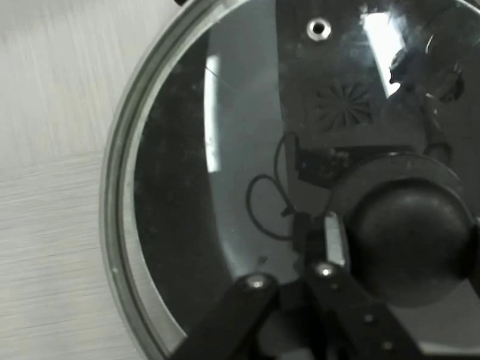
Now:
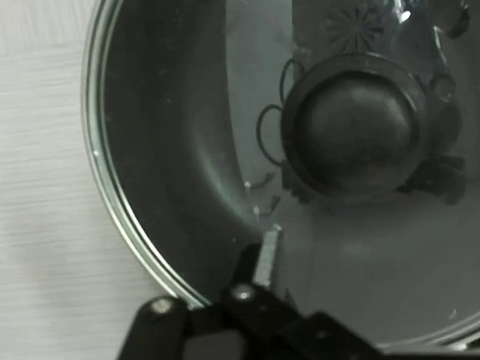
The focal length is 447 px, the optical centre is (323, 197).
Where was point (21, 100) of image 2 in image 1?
[43, 203]
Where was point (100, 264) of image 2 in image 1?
[110, 350]
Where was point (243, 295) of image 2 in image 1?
on the gripper
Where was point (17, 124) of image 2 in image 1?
[39, 224]
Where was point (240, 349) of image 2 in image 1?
on the gripper
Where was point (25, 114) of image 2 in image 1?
[47, 215]
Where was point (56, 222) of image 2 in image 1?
[71, 312]
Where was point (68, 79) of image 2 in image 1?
[85, 183]
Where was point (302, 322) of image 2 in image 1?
on the gripper
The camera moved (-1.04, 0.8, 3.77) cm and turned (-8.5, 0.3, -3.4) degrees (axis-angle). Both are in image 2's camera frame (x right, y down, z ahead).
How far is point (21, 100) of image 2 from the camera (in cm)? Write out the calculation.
In image 1: (43, 203)
Lens distortion: small
Without the rotation = (43, 203) rotated by (8.5, -0.3, 3.4) degrees = (38, 119)
Parallax in y = 119 - 100 = 19 px
Pixels from centre = 119 - 197 = -78 px
Depth = (focal length × move down - pixels from centre × move ahead) / parallax = (447 × 0.8 - (-78) × 3.77) / 19 = (357.6 - (-294.06)) / 19 = 651.66 / 19 = 34.3 cm
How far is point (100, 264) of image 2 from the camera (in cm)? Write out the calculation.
In image 1: (110, 350)
Lens distortion: small
Without the rotation = (110, 350) rotated by (8.5, -0.3, 3.4) degrees = (108, 267)
Parallax in x = 108 - 100 = 8 px, too small to triangulate
Estimated depth ≈ 36.2 cm
